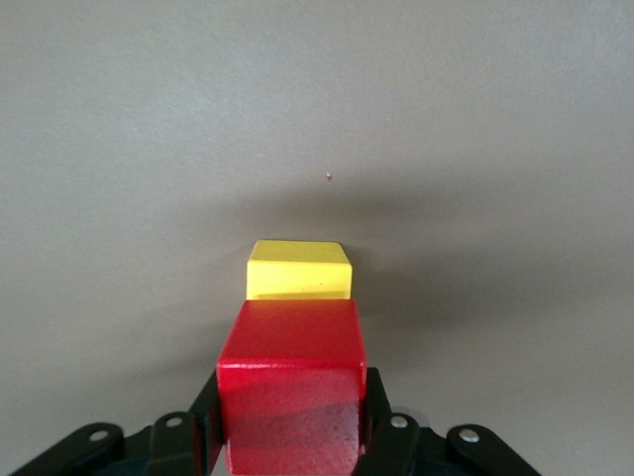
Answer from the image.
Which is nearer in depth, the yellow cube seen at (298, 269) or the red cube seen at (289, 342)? The red cube is nearer.
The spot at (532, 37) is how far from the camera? It's 21.4 cm away.
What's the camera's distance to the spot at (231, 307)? Depth: 23.6 cm.
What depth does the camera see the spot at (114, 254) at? I'd estimate 22.4 cm.
